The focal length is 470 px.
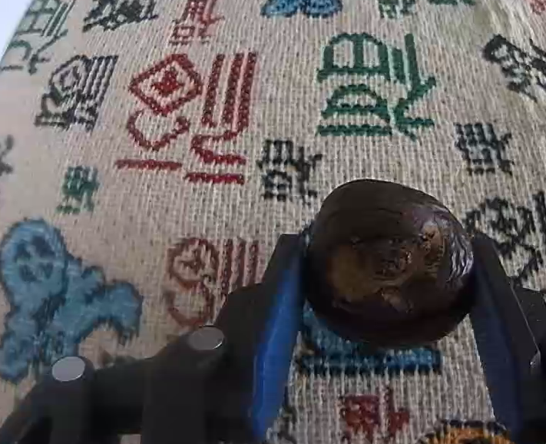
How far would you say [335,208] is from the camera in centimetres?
11.0

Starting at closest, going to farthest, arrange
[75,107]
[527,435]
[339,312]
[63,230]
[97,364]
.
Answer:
[527,435]
[339,312]
[97,364]
[63,230]
[75,107]

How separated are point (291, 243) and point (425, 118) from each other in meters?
0.076

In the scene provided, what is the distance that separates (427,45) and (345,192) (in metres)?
0.097

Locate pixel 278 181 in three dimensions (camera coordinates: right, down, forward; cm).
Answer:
(0.2, -1.3, 15.3)

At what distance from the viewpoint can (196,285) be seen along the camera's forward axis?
141mm

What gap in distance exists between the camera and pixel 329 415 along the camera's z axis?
120 millimetres

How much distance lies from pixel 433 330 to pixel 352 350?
0.031 meters

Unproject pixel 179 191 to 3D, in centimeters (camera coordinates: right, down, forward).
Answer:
(-3.1, -0.9, 15.5)

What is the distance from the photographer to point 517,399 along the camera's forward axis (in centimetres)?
6.6

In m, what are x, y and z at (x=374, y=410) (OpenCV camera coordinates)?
(0.024, 0.052, 0.119)

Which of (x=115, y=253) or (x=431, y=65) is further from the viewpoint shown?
(x=431, y=65)

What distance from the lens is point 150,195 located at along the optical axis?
156mm

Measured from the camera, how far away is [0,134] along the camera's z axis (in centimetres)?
17.6

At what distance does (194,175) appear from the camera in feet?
0.517

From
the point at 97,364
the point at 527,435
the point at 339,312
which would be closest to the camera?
the point at 527,435

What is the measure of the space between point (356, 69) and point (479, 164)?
6.0cm

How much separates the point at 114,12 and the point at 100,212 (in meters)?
0.106

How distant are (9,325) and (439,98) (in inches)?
6.80

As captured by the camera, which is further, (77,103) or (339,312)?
(77,103)

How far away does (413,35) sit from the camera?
0.581 ft

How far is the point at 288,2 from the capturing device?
0.193 metres

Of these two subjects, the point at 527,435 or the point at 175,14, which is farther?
the point at 175,14
